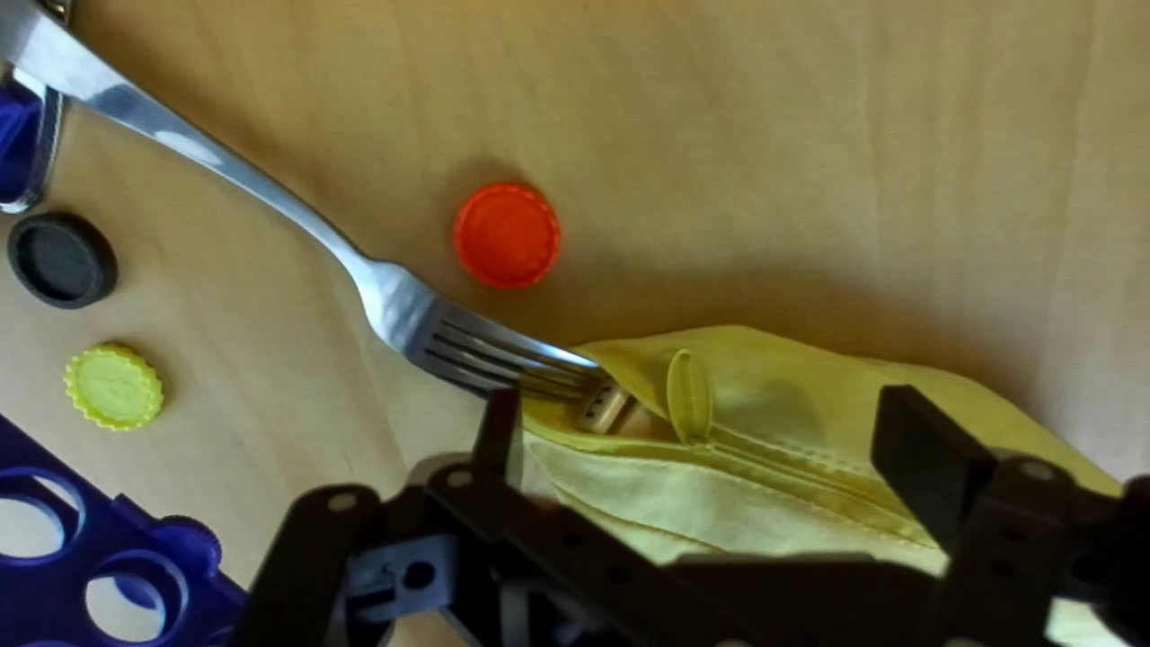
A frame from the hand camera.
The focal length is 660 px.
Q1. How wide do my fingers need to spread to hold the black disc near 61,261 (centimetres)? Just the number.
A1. 3.3

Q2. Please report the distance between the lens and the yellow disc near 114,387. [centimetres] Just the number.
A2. 23.2

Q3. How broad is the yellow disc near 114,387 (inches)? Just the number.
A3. 1.3

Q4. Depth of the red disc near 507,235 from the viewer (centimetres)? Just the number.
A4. 19.6

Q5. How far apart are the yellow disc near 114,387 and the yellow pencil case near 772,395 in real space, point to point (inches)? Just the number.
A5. 8.8

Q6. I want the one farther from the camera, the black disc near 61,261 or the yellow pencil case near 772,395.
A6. black disc

